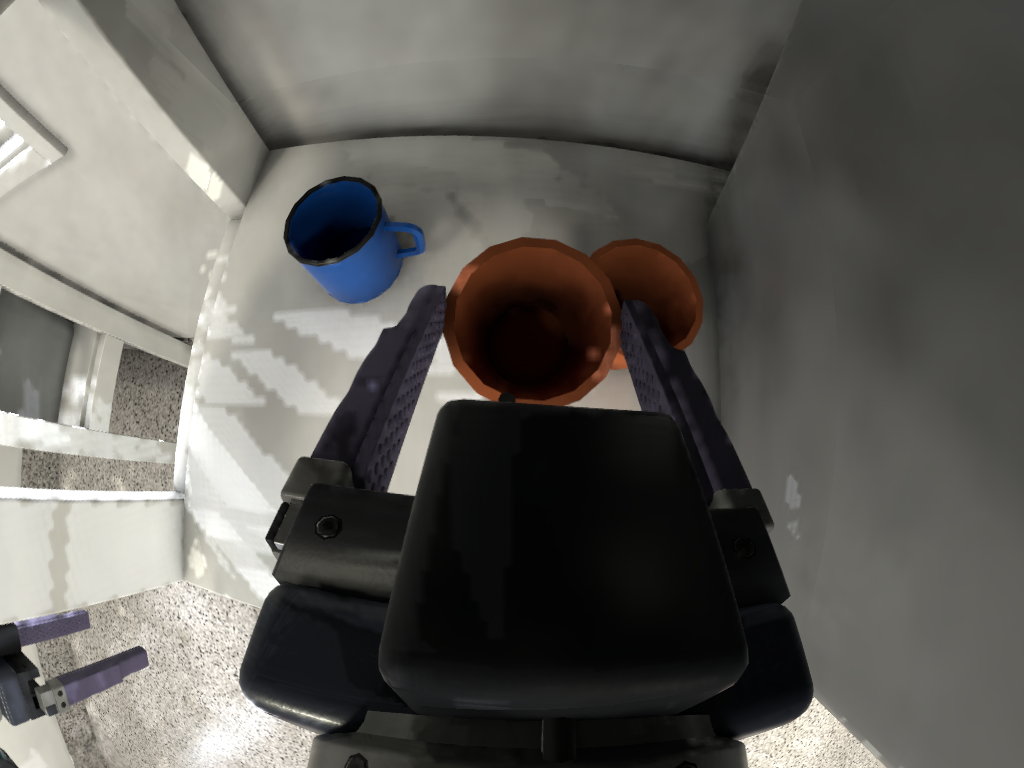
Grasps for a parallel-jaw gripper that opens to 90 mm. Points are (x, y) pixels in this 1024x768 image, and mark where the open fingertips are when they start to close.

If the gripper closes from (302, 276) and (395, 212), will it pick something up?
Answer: Yes

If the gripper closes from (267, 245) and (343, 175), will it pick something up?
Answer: No

